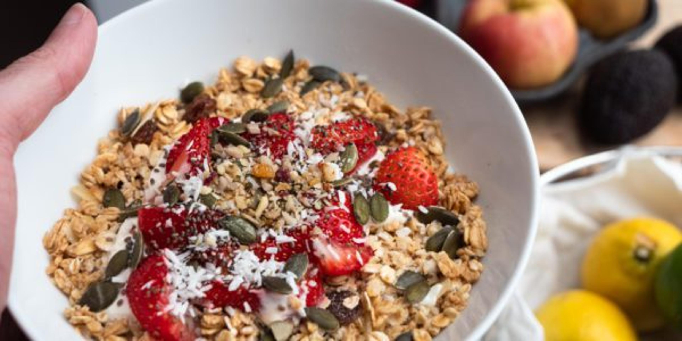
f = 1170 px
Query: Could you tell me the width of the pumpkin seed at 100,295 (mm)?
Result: 10 mm
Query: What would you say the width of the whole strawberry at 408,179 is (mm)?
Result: 23 mm
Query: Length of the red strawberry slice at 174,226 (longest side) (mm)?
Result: 32 mm
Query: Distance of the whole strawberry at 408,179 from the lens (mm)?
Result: 468 mm
